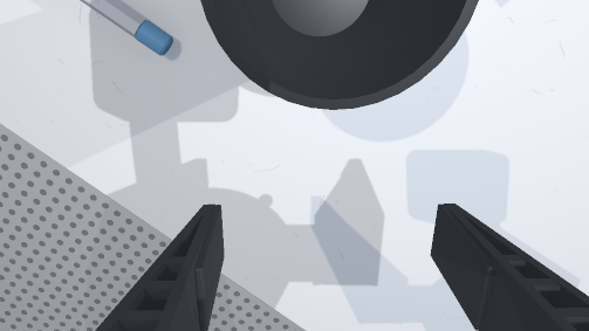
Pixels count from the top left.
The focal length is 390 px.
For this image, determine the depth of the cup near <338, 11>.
17.5 centimetres
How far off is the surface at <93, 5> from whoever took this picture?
16.8 centimetres
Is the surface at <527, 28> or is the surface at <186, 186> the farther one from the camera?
the surface at <186, 186>
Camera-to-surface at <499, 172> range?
21.0 centimetres
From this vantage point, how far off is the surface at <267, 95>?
19.4 centimetres
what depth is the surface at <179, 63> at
18.8 centimetres
